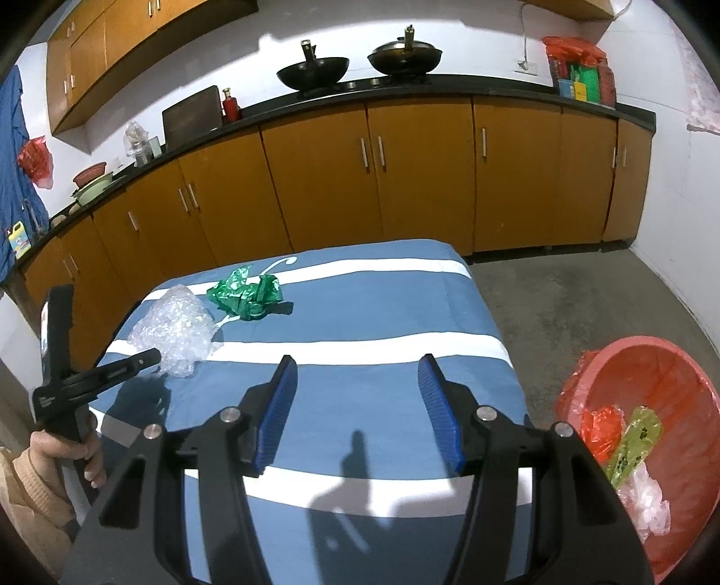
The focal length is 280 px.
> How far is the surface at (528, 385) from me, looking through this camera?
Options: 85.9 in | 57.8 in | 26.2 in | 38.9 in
26.2 in
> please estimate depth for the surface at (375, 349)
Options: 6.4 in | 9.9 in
9.9 in
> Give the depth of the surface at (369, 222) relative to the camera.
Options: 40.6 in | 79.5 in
40.6 in
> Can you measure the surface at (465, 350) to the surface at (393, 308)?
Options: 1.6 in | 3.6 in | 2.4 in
3.6 in
